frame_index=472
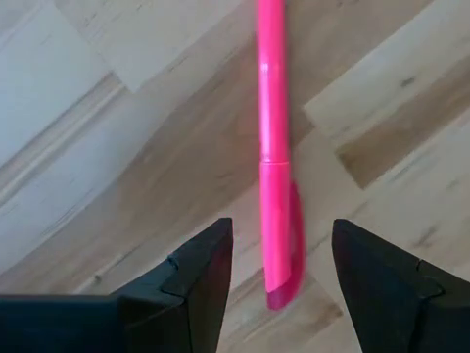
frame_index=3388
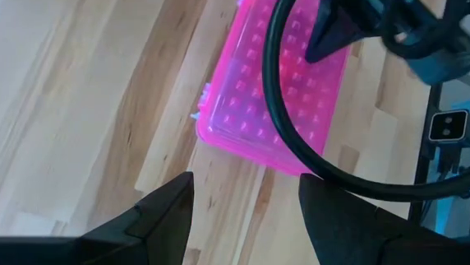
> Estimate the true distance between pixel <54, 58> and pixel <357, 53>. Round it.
~38 centimetres
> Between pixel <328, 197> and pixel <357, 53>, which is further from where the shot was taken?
Pixel <357, 53>
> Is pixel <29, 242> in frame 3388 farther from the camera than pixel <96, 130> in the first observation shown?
No
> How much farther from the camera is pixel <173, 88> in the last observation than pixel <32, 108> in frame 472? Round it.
17 centimetres
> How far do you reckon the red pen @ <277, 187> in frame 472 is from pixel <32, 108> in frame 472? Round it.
~10 centimetres
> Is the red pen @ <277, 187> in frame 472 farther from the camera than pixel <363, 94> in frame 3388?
No
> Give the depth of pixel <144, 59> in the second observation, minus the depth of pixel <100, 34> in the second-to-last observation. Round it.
17 centimetres
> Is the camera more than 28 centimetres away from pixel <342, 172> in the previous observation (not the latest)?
No
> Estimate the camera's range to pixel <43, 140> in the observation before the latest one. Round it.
~13 centimetres
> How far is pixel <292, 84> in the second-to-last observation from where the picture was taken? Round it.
~12 centimetres
